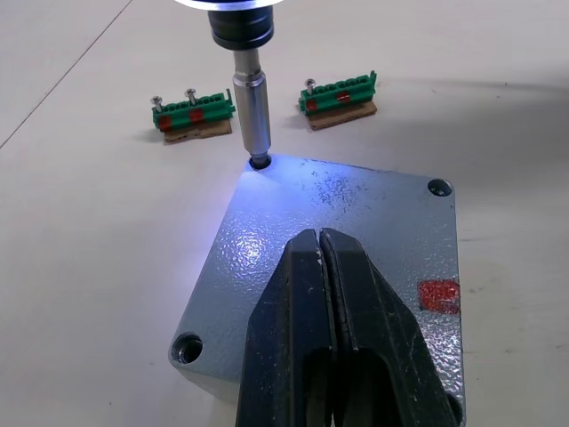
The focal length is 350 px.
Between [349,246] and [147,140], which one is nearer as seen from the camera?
[349,246]

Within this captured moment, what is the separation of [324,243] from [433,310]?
3.3cm

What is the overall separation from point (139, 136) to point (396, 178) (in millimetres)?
159

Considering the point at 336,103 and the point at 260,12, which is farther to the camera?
the point at 336,103

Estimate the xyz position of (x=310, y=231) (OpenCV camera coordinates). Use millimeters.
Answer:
(7, 6, 100)

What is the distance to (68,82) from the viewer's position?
0.246 m

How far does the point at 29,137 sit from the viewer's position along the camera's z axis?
0.699 ft

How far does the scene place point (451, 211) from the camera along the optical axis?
0.112 meters

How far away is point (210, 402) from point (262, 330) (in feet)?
0.254

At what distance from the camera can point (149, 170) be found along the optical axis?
0.637 ft

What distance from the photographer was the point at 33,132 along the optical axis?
0.708 feet

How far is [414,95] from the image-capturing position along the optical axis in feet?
0.735

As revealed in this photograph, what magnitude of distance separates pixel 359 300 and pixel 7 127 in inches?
10.04

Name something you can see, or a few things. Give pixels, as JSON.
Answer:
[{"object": "lid", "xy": [355, 231]}]

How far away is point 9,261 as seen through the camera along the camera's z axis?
0.161m

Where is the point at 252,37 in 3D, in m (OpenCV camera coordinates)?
(-0.008, -0.045, 0.089)

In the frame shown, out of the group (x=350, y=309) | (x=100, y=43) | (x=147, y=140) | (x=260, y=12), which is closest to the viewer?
(x=350, y=309)

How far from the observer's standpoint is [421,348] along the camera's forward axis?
0.201 feet
